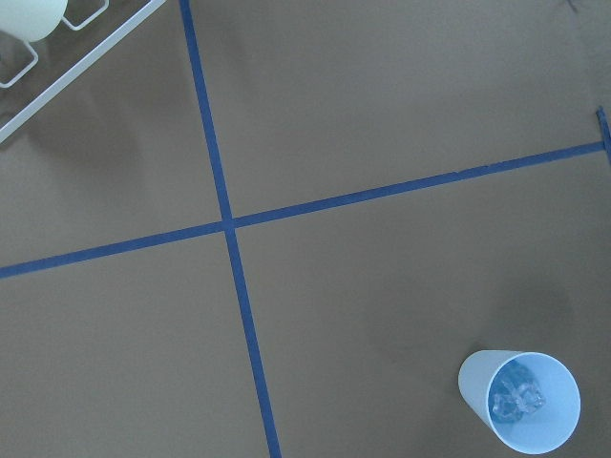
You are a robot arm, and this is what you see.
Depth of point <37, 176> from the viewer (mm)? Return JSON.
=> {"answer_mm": 426}
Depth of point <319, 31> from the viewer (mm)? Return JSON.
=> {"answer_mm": 456}
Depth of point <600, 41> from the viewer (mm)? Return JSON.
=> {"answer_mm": 473}
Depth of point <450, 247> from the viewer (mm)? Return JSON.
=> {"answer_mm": 441}
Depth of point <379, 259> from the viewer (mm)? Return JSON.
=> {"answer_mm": 436}
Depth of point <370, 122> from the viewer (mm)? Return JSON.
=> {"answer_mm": 450}
